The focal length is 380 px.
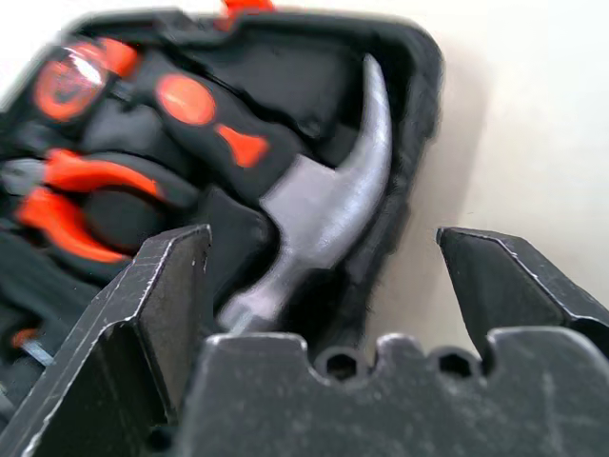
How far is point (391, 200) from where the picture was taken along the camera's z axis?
0.119 metres

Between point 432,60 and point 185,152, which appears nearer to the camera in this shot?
point 432,60

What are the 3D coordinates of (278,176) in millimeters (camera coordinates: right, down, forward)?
(-8, -18, 133)

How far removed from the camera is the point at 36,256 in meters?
0.160

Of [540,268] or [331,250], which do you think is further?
[331,250]

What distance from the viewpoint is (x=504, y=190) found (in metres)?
0.125

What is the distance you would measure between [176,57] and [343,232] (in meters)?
0.124

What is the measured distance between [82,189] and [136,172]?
0.038 m

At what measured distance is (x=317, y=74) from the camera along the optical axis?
141 mm

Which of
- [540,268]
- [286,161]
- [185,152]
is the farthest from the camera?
[185,152]

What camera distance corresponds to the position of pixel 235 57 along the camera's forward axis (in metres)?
0.161

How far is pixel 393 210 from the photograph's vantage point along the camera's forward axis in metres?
0.118

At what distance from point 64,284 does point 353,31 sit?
0.148 m

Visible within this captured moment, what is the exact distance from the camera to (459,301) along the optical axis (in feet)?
0.314

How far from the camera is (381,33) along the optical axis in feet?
0.425

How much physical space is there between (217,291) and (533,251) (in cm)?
9.3

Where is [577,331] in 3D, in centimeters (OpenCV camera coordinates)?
(4.3, 1.6, 5.8)

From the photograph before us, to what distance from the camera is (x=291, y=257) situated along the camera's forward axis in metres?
0.122

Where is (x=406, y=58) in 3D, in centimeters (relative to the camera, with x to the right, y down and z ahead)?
(3.6, -5.7, 12.6)

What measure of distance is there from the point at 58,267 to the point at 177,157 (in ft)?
0.220

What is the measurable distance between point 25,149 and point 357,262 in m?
0.185

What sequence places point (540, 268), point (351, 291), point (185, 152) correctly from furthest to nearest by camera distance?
point (185, 152), point (351, 291), point (540, 268)
